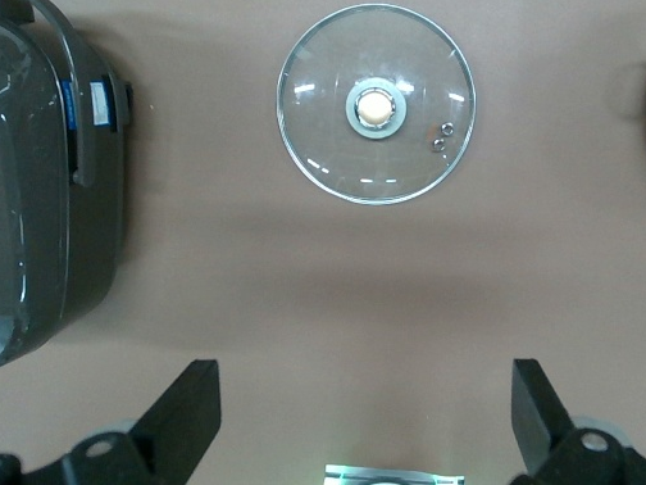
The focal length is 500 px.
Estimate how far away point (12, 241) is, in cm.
42.9
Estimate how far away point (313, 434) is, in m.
0.675
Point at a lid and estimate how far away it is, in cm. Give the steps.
Pixel: (327, 112)
Edges: (376, 4), (376, 204)
Size in pixels = 204 - 4 = 200 px
Actual size: about 24.0 cm
Depth = focal length * actual size / size in pixels = 500 * 24.0 / 200 = 60.0 cm
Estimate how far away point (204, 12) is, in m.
0.585
